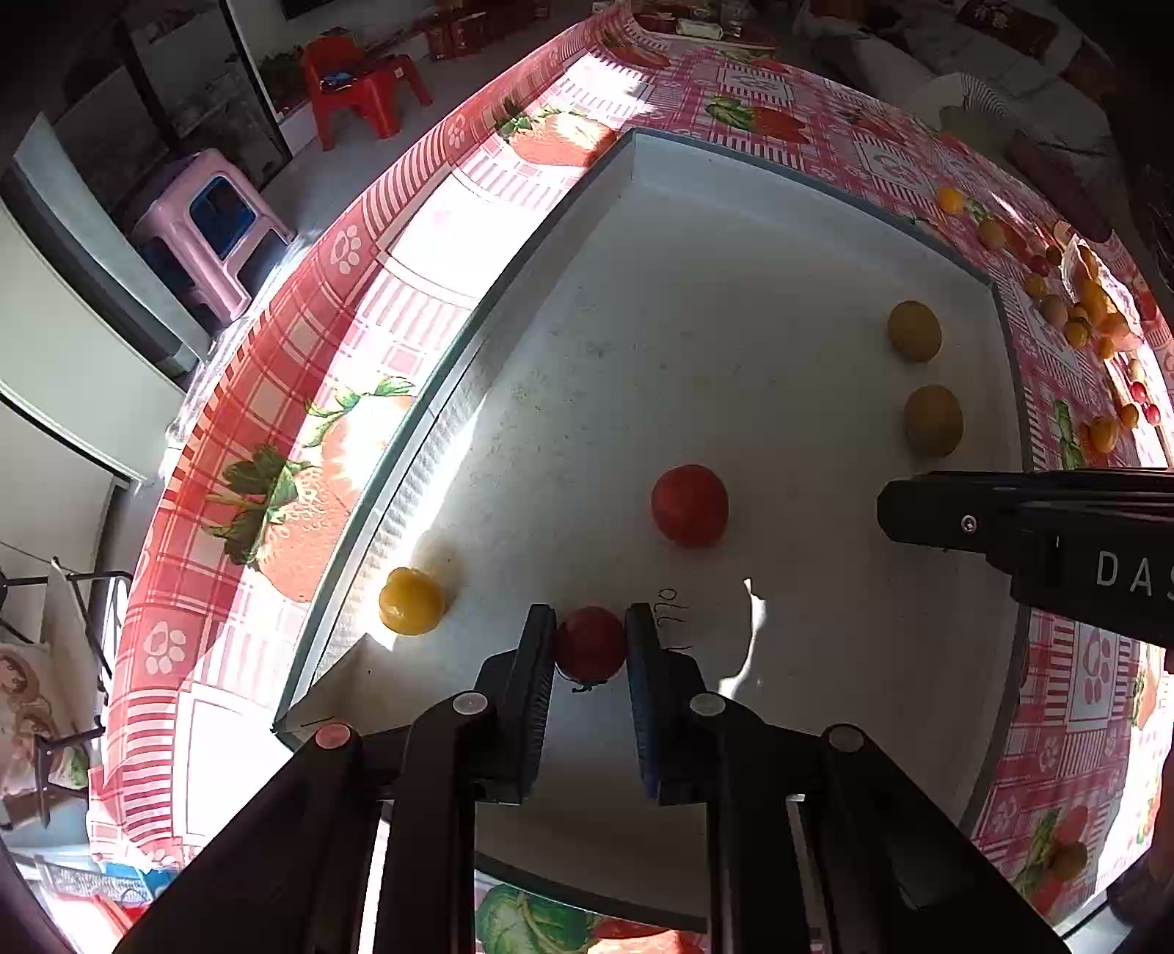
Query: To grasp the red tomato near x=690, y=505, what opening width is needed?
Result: Roughly 2.2 cm.
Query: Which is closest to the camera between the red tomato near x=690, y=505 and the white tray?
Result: The red tomato.
